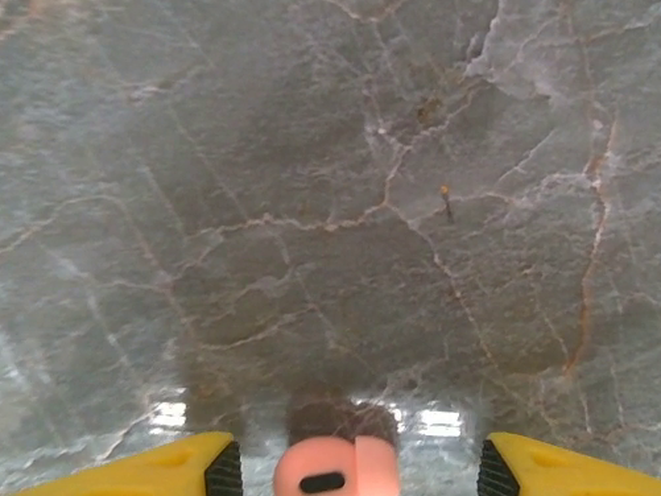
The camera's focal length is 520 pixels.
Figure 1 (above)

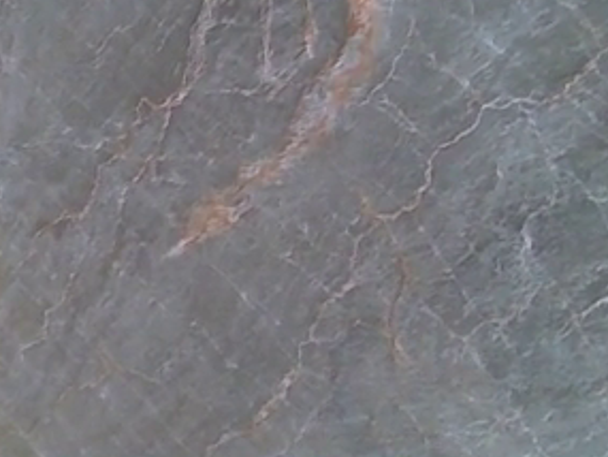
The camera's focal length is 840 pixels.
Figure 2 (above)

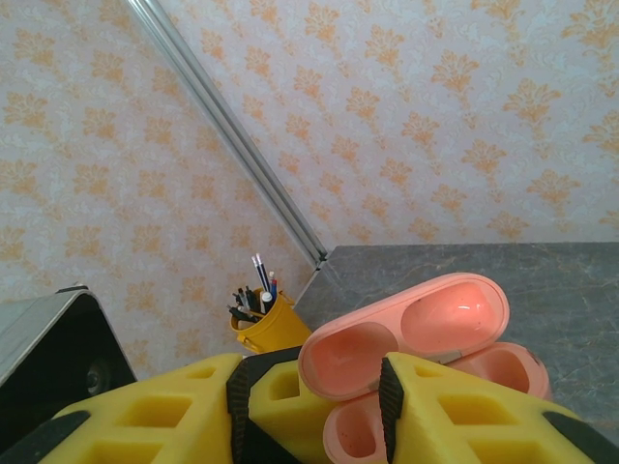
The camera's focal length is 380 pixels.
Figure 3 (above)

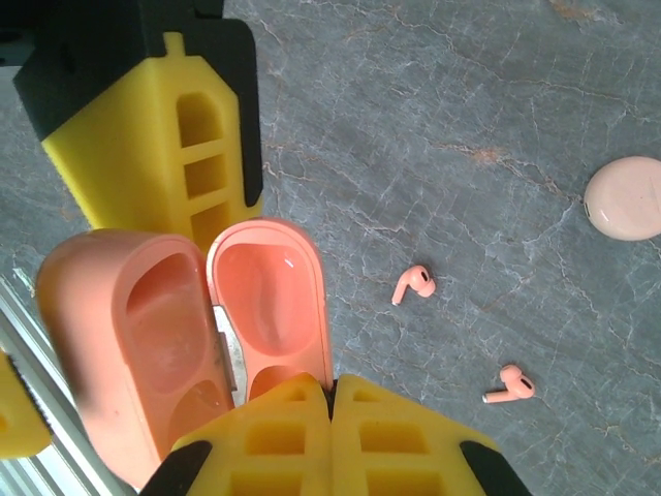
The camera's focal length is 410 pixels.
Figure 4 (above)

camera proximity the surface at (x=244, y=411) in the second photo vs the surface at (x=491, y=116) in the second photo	the surface at (x=491, y=116) in the second photo
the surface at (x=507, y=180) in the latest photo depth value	26.2 cm
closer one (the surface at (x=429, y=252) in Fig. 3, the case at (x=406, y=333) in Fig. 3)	the case at (x=406, y=333) in Fig. 3
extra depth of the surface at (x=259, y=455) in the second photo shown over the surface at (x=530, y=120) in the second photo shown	7.9 cm
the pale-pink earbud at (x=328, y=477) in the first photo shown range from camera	8.5 cm
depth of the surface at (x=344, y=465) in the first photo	8.6 cm
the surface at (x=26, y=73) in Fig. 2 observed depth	24.8 cm
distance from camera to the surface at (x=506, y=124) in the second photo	17.4 cm
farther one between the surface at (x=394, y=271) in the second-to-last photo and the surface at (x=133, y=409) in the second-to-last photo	the surface at (x=394, y=271) in the second-to-last photo
